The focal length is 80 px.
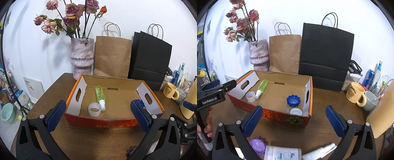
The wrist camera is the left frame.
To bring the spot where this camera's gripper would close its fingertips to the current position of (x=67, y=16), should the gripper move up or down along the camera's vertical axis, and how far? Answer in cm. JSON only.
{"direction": "up", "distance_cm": 25.5}

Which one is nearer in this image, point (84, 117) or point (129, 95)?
point (84, 117)

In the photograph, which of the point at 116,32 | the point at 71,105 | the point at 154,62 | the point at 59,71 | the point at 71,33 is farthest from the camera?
the point at 59,71

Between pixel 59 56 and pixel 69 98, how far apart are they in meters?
0.396

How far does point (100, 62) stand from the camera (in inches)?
16.47

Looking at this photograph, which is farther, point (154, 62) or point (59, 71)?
point (59, 71)

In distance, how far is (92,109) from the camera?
0.257 meters

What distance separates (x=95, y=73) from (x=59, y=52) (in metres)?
0.300

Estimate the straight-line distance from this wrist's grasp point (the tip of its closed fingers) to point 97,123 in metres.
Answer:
0.091

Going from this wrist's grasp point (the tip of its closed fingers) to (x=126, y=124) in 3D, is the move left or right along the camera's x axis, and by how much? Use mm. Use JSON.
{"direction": "right", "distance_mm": 82}

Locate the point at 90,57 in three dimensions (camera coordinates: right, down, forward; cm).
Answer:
(-3.8, -10.1, 36.8)

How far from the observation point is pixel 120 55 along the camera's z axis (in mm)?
377

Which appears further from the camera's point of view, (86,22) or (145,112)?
(86,22)

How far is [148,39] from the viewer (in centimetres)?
28.1

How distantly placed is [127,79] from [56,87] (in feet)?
1.191

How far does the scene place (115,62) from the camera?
0.391m

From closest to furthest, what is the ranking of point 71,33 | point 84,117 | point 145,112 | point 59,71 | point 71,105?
point 145,112 → point 84,117 → point 71,105 → point 71,33 → point 59,71

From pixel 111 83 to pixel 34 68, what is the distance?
0.722m

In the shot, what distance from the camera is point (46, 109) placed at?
0.730 ft

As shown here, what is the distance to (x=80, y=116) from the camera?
158mm

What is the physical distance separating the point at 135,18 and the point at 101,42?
0.893ft

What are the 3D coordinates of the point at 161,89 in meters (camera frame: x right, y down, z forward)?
(0.450, 0.080, 0.398)

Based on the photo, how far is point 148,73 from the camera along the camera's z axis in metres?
0.355

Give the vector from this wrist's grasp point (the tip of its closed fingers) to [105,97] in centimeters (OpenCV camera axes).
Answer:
(3.3, 5.1, 19.4)

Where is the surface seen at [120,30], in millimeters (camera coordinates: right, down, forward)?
(131, -278, 365)

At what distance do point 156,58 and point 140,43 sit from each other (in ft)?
0.415

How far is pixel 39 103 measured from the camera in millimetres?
238
